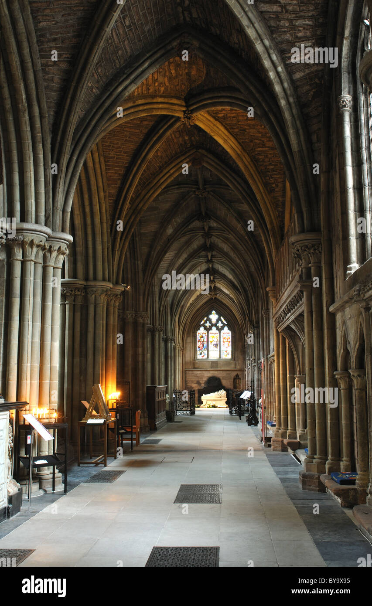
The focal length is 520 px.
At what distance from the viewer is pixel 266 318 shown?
20922 millimetres

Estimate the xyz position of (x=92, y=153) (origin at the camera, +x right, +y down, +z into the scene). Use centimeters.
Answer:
(-249, -400, 1395)

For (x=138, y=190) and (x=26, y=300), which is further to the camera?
(x=138, y=190)

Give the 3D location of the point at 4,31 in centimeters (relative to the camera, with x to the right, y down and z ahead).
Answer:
(-297, -445, 855)

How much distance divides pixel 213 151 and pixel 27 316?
1020cm

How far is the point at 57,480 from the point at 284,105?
7.69 meters

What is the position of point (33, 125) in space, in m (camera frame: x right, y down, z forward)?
(-2.78, -3.25, 9.55)

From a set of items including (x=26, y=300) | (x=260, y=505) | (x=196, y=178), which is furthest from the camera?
(x=196, y=178)

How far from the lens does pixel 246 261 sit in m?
25.7

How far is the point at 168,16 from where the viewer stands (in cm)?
1092

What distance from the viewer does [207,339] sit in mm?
46625

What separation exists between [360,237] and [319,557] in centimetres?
453

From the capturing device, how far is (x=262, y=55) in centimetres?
923

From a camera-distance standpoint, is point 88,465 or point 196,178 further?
point 196,178

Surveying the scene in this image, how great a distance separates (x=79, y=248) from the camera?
14.4 meters

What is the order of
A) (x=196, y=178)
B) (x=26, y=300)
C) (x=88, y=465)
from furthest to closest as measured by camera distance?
(x=196, y=178), (x=88, y=465), (x=26, y=300)

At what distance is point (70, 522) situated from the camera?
255 inches

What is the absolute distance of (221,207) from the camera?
21.8m

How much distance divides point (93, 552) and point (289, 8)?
28.5 feet

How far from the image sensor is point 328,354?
8.60m

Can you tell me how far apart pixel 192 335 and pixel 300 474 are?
3787 centimetres

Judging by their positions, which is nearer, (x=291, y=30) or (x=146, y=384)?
(x=291, y=30)

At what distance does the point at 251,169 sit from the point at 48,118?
657 centimetres
